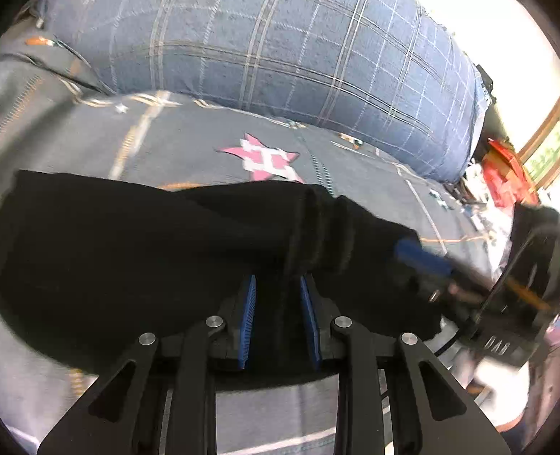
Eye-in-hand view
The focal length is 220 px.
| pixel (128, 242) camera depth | 102mm. |
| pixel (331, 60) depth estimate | 303mm. |
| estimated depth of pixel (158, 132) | 204mm. |
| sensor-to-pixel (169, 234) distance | 114mm. |
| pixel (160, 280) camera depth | 103mm. |
